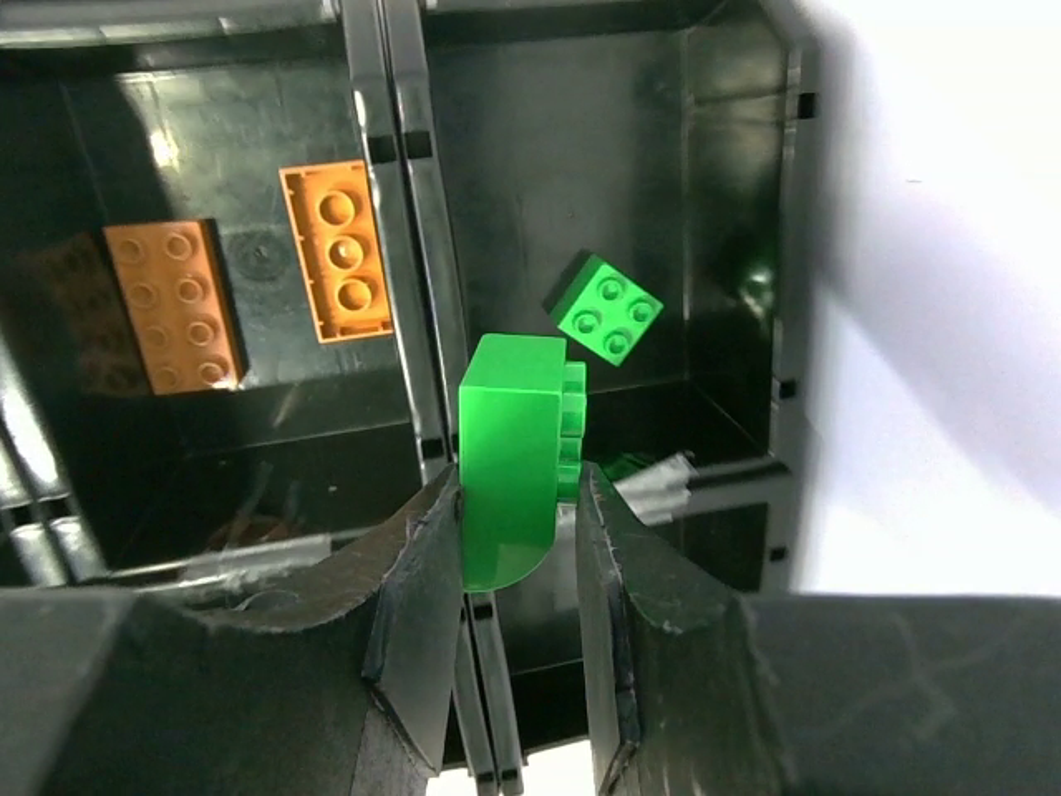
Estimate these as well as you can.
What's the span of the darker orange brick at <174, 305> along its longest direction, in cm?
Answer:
I make the darker orange brick at <174, 305> about 6.3 cm.
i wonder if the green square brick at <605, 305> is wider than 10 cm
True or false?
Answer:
false
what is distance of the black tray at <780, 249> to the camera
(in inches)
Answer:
Roughly 8.0 in.
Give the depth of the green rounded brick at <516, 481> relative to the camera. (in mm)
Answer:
That's 136 mm.
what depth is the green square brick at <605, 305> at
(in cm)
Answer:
Roughly 25.9 cm from the viewpoint.
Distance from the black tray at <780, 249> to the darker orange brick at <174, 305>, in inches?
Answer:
Roughly 8.4 in.
